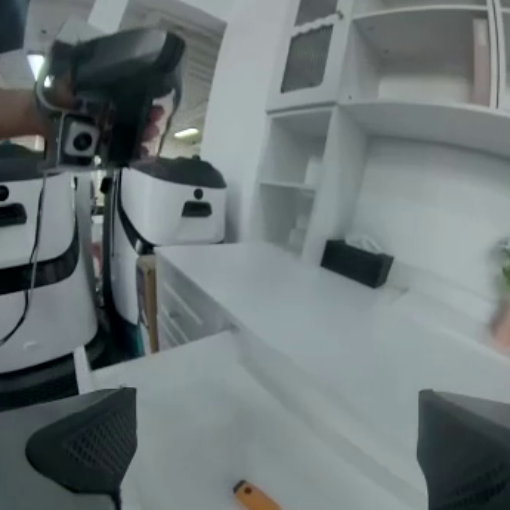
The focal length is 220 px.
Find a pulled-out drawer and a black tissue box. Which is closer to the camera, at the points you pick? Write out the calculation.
Pulled-out drawer: pixel (249, 438), depth ~ 28.8 cm
Black tissue box: pixel (357, 262), depth ~ 67.5 cm
Depths: 28.8 < 67.5
Closer to the camera: pulled-out drawer
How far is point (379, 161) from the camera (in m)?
0.70
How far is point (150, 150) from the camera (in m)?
0.16
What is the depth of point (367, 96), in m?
0.60
